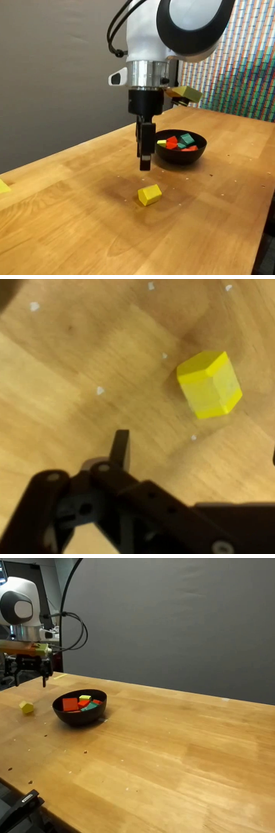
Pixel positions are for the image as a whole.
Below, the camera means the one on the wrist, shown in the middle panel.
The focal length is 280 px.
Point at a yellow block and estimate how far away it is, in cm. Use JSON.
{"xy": [209, 388], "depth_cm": 19.8}
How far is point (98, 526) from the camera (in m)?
0.115
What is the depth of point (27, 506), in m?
0.090
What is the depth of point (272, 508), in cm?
9.5
